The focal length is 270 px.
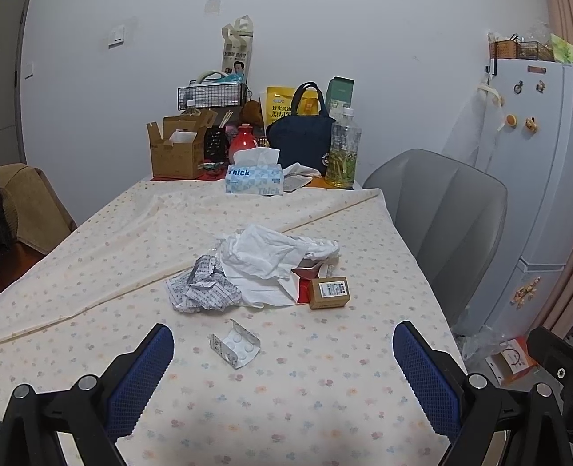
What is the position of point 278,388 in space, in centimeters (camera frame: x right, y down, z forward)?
(-0.7, 14.7, 23.0)

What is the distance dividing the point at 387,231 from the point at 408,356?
494 millimetres

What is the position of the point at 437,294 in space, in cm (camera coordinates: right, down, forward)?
(41.0, 16.1, 64.6)

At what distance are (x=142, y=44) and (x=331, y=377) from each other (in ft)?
4.568

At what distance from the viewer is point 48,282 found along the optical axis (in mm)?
298

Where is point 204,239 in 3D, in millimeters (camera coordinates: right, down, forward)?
(-140, 9, 457)

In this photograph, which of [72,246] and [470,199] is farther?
[470,199]

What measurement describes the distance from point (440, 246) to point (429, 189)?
17.8cm

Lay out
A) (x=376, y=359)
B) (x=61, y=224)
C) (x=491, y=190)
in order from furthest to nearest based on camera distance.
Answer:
(x=491, y=190) > (x=61, y=224) > (x=376, y=359)

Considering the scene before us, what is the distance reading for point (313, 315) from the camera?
1.061 feet

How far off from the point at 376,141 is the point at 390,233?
29.24 inches

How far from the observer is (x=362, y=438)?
0.602 ft

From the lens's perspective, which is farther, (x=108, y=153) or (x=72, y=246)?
(x=108, y=153)

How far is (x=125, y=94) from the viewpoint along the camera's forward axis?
100.4 cm

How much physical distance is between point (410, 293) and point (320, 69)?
0.994 m

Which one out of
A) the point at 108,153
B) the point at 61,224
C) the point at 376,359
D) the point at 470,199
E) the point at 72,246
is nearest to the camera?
the point at 376,359

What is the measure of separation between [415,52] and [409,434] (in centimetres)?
132.9

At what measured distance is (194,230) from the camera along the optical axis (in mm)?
479

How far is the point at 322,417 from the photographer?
20.4 centimetres

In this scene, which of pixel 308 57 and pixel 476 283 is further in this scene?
pixel 308 57

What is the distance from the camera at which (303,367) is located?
25.4 centimetres

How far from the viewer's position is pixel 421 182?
2.477 feet

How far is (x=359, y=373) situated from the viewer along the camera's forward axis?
9.80 inches
